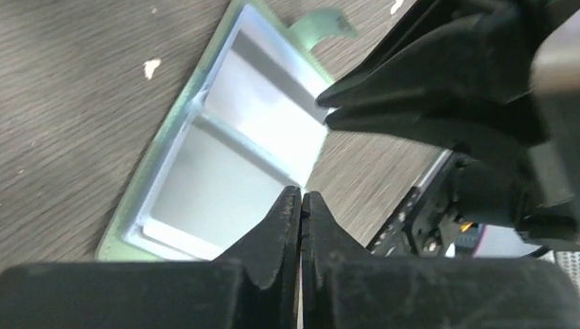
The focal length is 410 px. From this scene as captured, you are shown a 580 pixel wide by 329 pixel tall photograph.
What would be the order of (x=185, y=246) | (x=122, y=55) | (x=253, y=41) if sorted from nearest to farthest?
(x=122, y=55) → (x=185, y=246) → (x=253, y=41)

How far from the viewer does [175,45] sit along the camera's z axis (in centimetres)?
20.1

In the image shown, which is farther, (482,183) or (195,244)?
(482,183)

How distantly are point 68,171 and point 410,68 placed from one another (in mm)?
142

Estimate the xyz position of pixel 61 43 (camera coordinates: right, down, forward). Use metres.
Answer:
(-0.092, -0.049, 0.166)

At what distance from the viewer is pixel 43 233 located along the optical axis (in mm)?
167

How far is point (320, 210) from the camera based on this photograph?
0.115 meters

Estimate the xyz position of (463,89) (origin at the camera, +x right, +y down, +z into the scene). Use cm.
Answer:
(5.4, -2.3, 12.4)

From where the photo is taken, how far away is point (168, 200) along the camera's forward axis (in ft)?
0.650

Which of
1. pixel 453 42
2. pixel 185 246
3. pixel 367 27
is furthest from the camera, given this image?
pixel 367 27

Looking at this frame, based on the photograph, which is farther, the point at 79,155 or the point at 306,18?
the point at 306,18

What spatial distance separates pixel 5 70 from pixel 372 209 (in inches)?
10.02

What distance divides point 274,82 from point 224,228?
88 millimetres

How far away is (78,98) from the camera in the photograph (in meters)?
0.172

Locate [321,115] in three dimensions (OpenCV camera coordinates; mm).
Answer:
(21, -33, 271)

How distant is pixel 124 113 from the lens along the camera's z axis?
0.186 metres

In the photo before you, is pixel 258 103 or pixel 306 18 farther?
pixel 306 18

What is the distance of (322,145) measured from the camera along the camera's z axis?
27.3cm

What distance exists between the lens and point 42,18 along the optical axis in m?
0.161

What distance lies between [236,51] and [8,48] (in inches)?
3.98

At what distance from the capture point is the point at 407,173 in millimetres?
363

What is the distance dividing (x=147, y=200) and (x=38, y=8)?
90 mm

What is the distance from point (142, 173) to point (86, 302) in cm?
16.7
